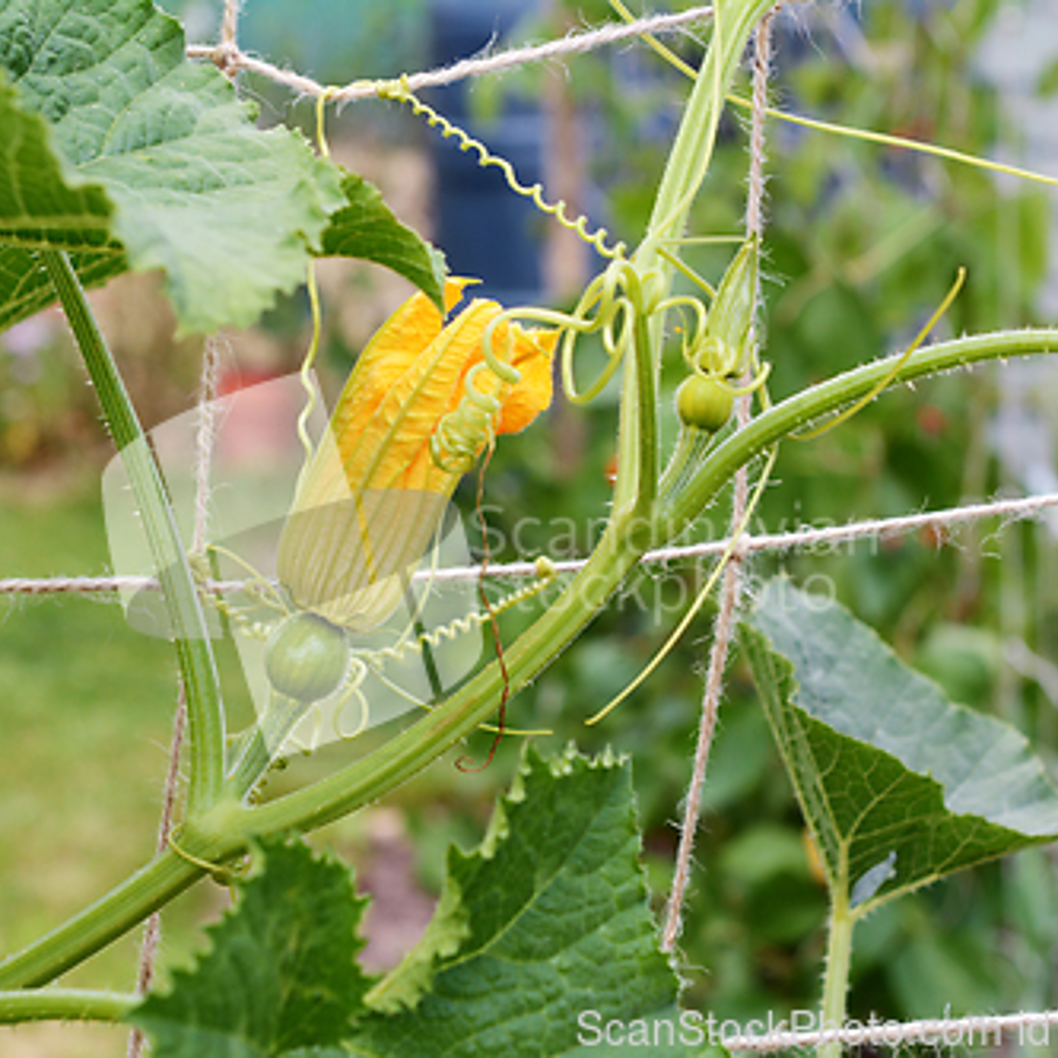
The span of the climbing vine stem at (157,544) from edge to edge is 1 cm.
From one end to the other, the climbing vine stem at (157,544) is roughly 16 cm.
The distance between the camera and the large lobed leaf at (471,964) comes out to 57 cm.
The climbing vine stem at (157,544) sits 61 cm from the camera.
